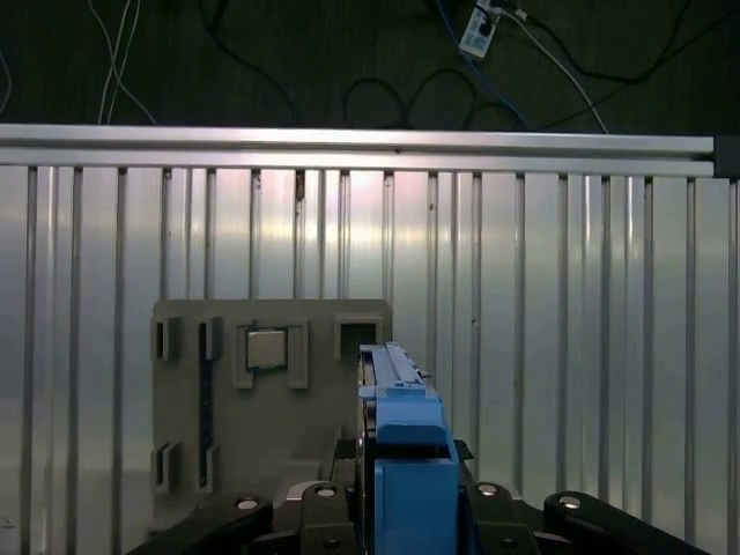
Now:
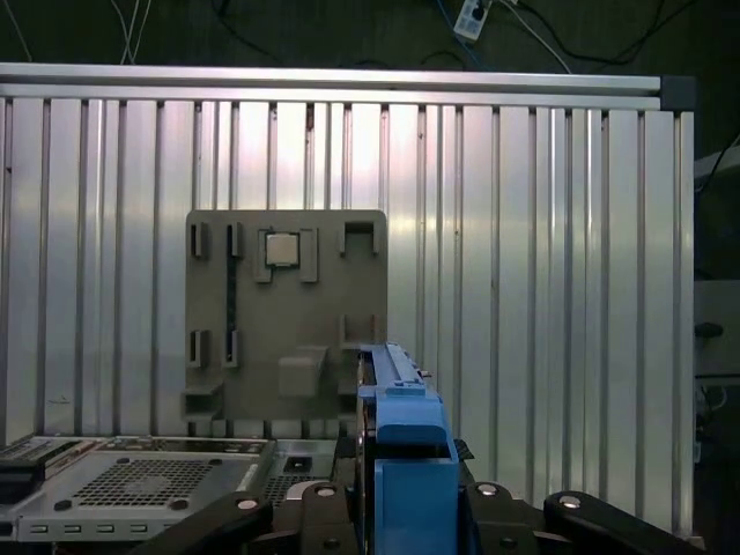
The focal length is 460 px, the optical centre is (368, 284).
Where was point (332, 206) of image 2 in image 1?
[326, 294]
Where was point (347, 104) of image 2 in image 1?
[344, 171]
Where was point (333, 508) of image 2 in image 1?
on the gripper
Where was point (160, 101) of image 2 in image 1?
[122, 167]
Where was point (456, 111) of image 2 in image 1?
[473, 178]
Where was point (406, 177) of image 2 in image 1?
[414, 255]
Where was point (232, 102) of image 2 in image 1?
[208, 169]
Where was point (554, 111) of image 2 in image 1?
[588, 178]
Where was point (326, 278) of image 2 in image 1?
[319, 382]
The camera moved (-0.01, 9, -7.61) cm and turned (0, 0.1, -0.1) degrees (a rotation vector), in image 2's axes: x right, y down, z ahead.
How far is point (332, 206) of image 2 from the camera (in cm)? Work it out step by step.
In image 1: (326, 294)
Lens distortion: small
Without the rotation = (326, 294) rotated by (0, -0.1, 0.1) degrees = (325, 294)
Shift in y = 294 − 206 = 88 px
Pixels from centre = 294 − 284 = 10 px
Depth = (focal length × move down − pixels from centre × move ahead) / shift = (460 × 9 − 10 × (-7.61)) / 88 = (4140 − (-76.1)) / 88 = 4216.1 / 88 = 47.9 cm
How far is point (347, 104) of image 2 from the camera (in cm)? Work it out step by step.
In image 1: (344, 171)
Lens distortion: small
Without the rotation = (344, 171) rotated by (0, -0.1, 0.1) degrees = (343, 171)
Shift in y = 171 − 104 = 67 px
Pixels from centre = 171 − 284 = -113 px
Depth = (focal length × move down − pixels from centre × move ahead) / shift = (460 × 9 − (-113) × (-7.61)) / 67 = (4140 − 859.93) / 67 = 3280.07 / 67 = 49.0 cm
